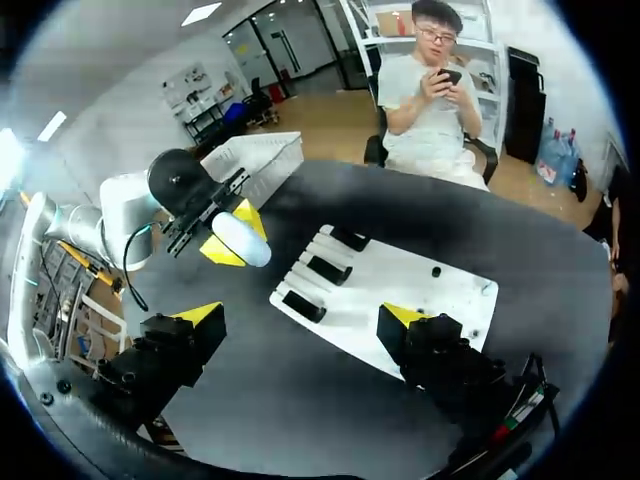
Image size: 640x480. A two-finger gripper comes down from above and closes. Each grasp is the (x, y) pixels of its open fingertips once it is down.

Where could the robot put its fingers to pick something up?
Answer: [[344, 253], [357, 232]]

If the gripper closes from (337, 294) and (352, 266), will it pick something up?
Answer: Yes

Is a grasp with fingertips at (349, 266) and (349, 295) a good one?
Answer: Yes

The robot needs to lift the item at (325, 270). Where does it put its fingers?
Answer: [[334, 294], [349, 264]]

